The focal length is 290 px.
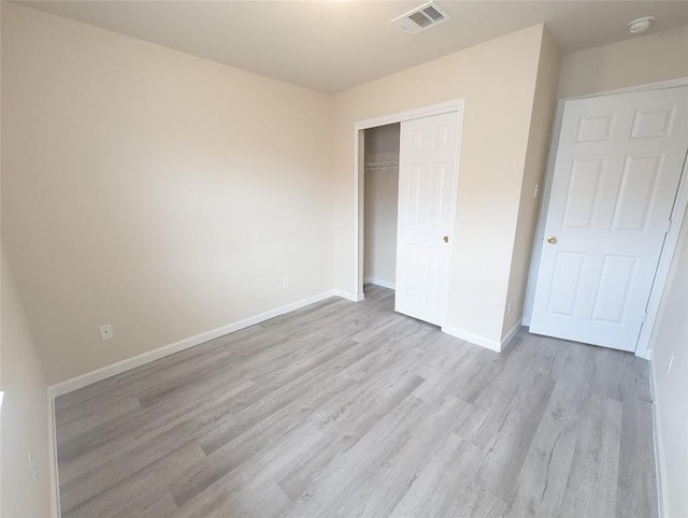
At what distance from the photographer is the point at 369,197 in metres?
4.37

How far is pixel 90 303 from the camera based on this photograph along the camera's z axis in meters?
2.15

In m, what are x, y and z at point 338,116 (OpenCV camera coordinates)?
(-0.07, -1.73, 3.50)

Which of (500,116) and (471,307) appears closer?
(500,116)

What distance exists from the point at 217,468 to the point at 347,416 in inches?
30.8

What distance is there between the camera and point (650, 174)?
88.9 inches

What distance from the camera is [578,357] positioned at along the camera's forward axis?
8.18ft

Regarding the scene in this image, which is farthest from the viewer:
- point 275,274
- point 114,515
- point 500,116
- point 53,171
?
point 275,274

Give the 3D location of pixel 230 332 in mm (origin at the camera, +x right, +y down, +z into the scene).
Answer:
(-1169, 759, 2975)

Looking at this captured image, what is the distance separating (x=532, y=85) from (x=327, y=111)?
7.11 feet

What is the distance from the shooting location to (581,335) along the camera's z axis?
8.84 ft

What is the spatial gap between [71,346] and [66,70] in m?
1.89

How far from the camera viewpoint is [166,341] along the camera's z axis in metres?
2.56

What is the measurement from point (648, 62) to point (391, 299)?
3.12 m

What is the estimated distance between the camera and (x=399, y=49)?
2.36m

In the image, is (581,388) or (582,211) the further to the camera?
(582,211)

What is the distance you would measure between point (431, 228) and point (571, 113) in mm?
1467

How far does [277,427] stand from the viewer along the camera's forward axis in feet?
5.95

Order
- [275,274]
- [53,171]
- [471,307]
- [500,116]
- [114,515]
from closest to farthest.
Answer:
1. [114,515]
2. [53,171]
3. [500,116]
4. [471,307]
5. [275,274]

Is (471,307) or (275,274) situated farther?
(275,274)

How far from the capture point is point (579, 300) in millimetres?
2654

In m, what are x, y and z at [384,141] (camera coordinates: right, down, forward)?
(0.56, -1.64, 4.02)

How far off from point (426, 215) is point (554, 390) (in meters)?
1.77
